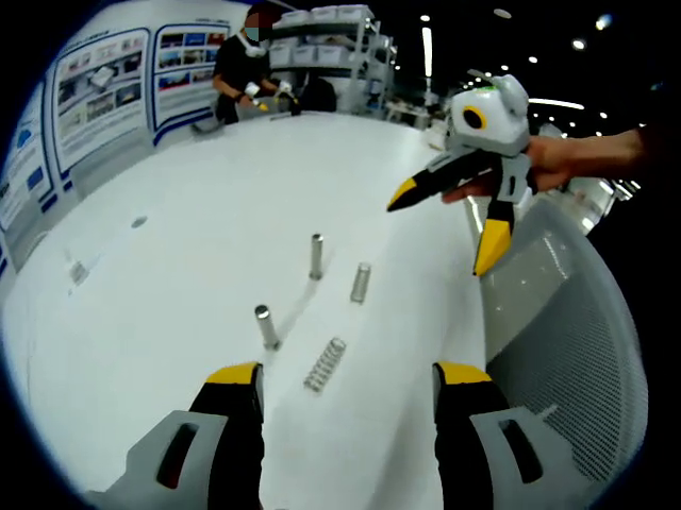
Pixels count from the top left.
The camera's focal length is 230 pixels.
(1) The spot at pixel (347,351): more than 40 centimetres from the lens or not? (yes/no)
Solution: no
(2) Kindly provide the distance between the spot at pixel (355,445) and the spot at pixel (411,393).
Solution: about 6.9 centimetres
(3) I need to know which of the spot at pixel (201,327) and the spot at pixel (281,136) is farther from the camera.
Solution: the spot at pixel (281,136)
